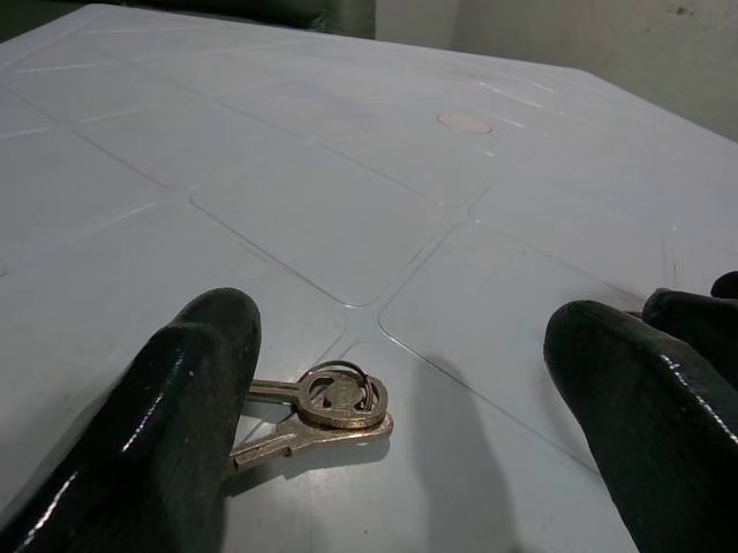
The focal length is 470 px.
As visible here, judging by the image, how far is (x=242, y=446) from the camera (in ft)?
0.38

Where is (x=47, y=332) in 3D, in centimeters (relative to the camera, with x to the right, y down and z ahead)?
(-9.5, 1.8, 13.8)

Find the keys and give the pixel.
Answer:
[324,408]

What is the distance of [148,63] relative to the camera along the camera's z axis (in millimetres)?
402

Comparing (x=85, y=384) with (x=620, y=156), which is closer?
(x=85, y=384)

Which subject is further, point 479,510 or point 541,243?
point 541,243

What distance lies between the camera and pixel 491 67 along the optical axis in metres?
0.69

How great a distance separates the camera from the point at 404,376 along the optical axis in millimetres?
149

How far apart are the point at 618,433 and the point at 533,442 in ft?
0.21

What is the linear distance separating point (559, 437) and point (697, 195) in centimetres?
31.4

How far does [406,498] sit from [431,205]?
0.17 meters

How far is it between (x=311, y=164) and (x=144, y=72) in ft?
0.67

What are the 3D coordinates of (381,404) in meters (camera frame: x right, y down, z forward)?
(0.003, 0.037, 0.128)

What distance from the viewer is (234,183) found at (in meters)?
0.24

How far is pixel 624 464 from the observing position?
7.5 cm

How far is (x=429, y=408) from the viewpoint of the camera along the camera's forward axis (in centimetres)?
14.0

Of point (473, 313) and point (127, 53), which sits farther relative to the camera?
point (127, 53)

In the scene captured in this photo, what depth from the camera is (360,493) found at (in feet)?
0.37
